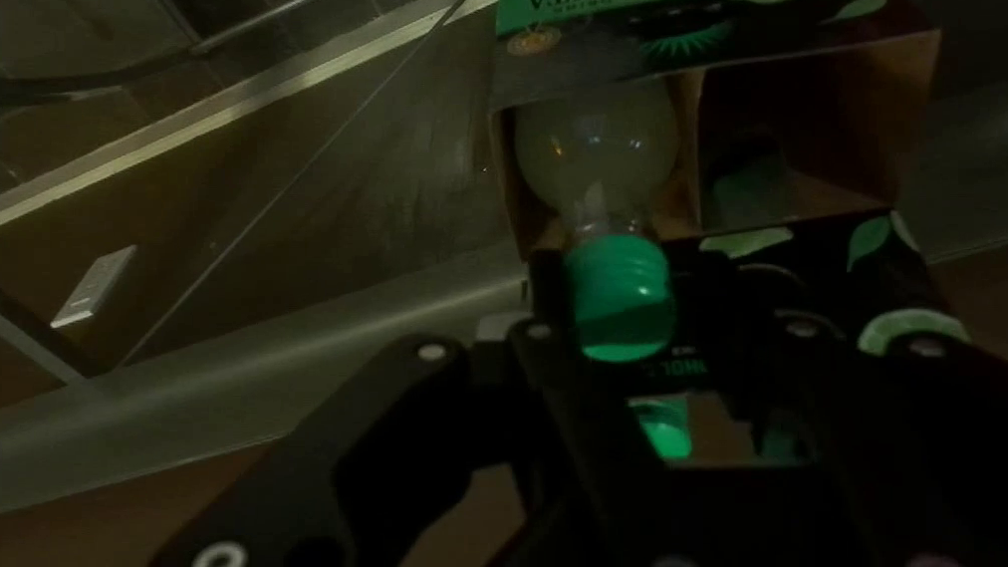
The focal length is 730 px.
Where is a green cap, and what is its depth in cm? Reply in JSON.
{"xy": [618, 264], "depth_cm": 15.6}
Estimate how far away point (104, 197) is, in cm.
109.9
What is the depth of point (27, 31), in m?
1.068
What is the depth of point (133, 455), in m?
0.512
